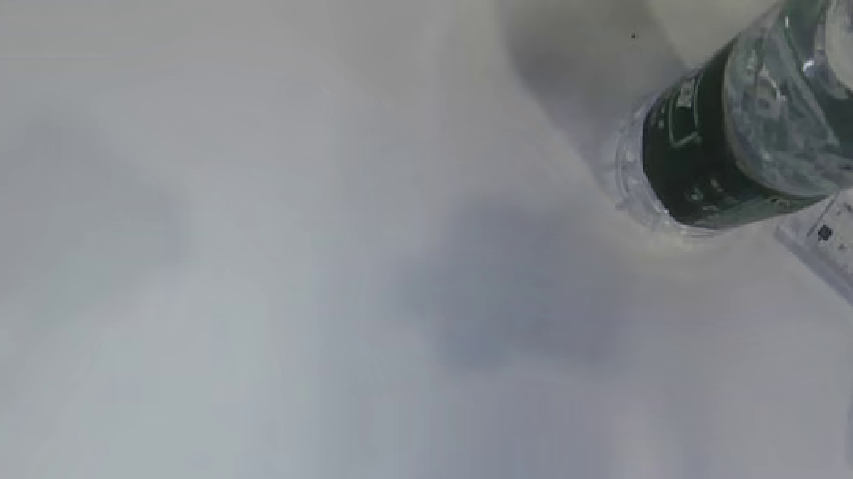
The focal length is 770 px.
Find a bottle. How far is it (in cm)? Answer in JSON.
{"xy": [800, 114], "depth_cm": 21.1}
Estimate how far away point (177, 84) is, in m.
0.288
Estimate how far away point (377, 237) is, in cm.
30.0
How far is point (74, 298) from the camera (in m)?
0.280
